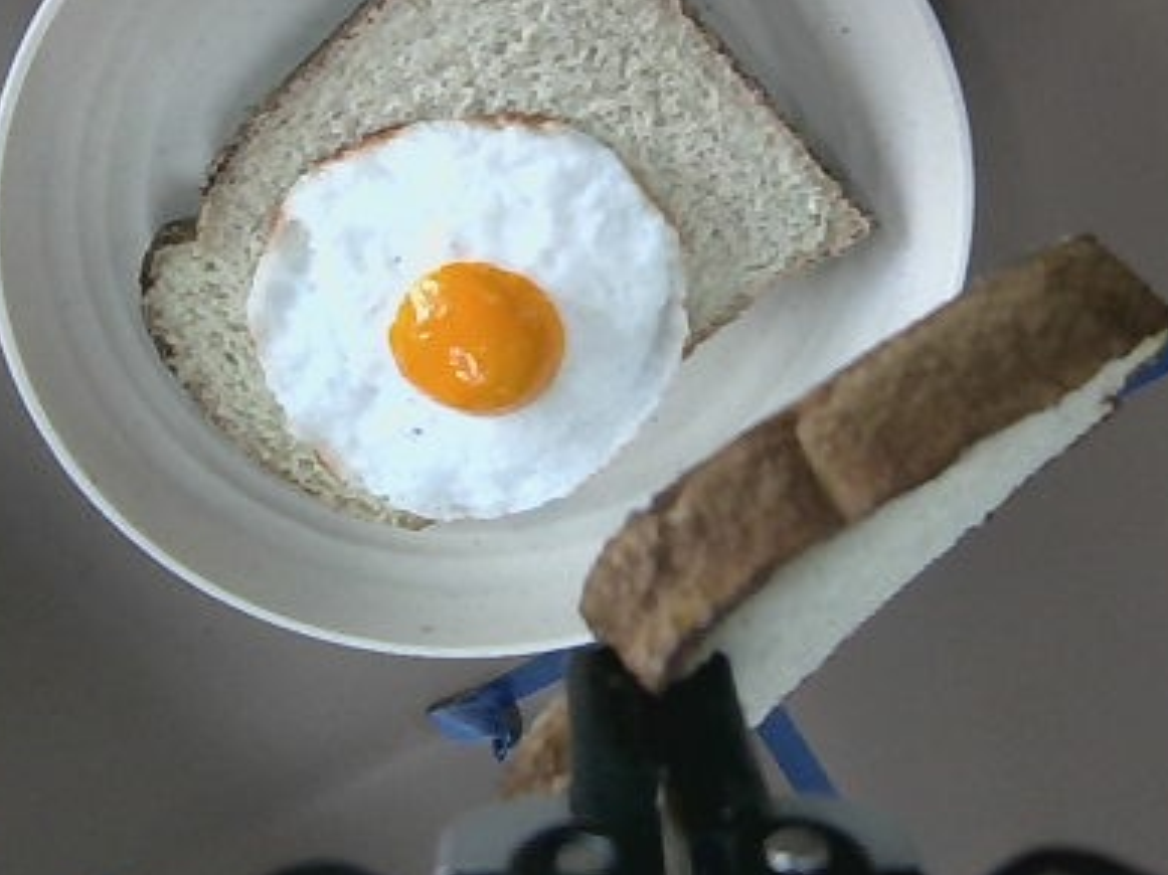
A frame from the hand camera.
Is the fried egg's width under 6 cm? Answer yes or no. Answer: no
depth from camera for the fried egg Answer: 28.2 cm
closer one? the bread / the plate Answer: the bread
